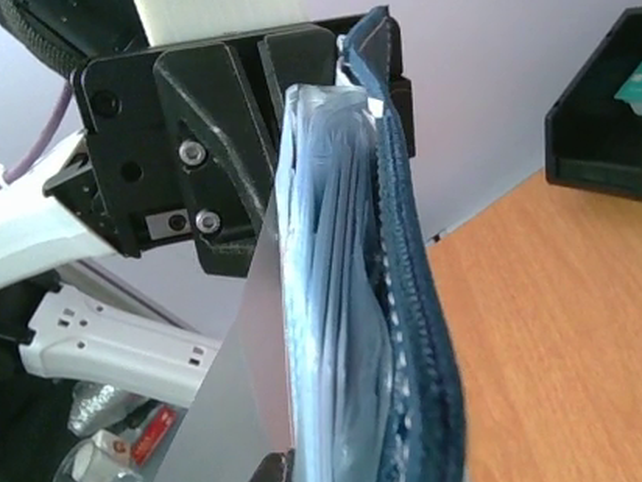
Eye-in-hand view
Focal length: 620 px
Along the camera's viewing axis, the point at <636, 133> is 23.6 inches out.
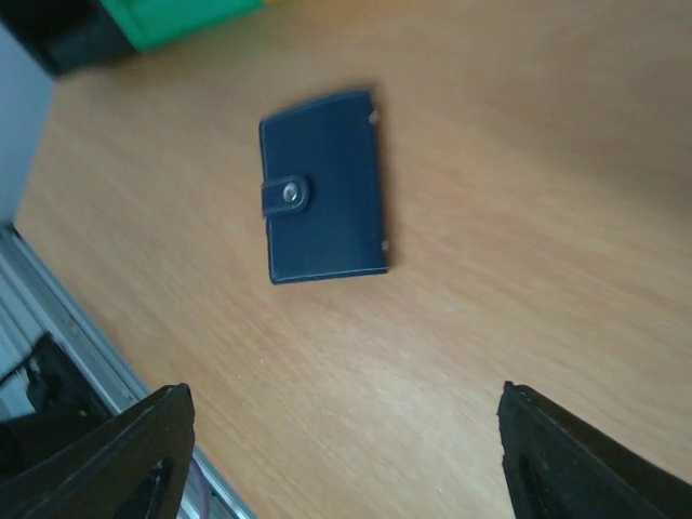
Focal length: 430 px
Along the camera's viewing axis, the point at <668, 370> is 7.0 inches out.
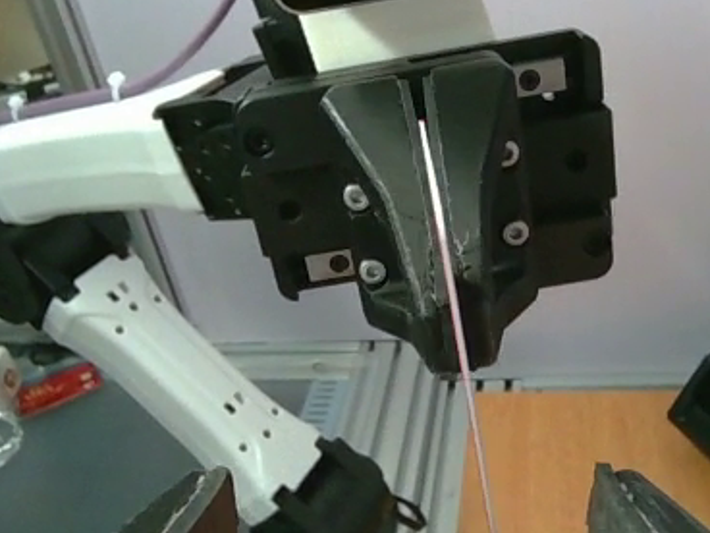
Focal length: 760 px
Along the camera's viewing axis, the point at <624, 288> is 29.3 inches out.
